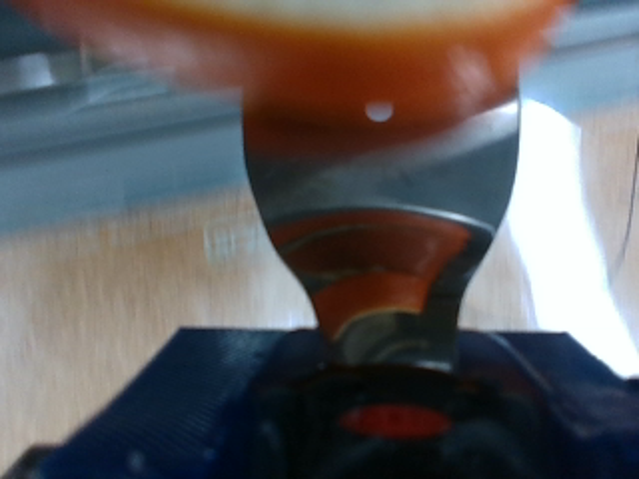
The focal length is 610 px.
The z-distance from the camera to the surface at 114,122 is 166 mm.
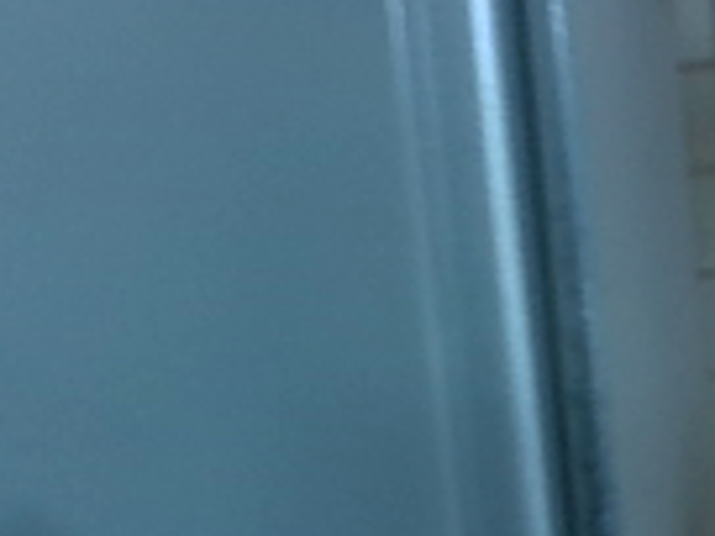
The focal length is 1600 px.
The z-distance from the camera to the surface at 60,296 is 197 mm.
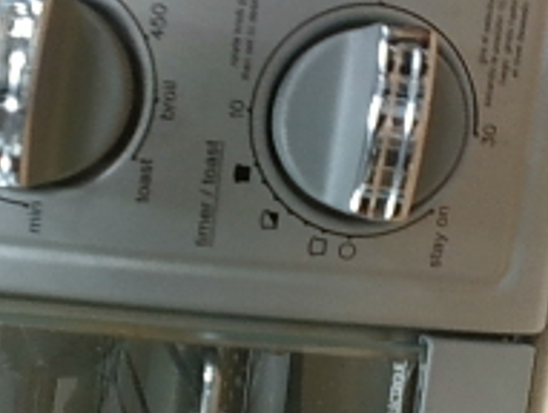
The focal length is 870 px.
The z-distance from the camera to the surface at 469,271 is 174 mm.
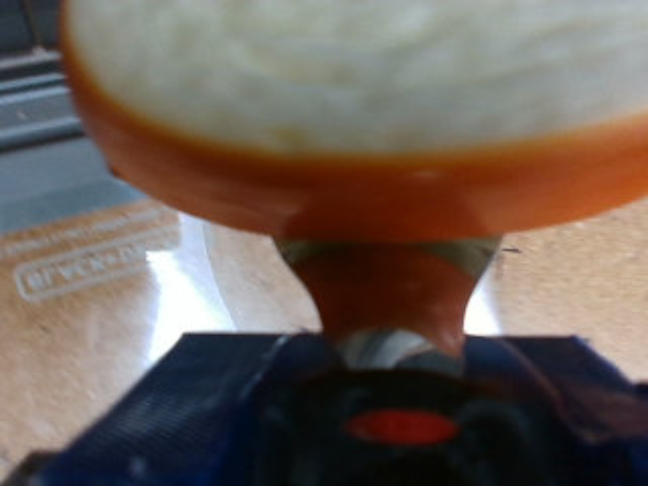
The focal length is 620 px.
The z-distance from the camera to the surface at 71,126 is 179 mm.
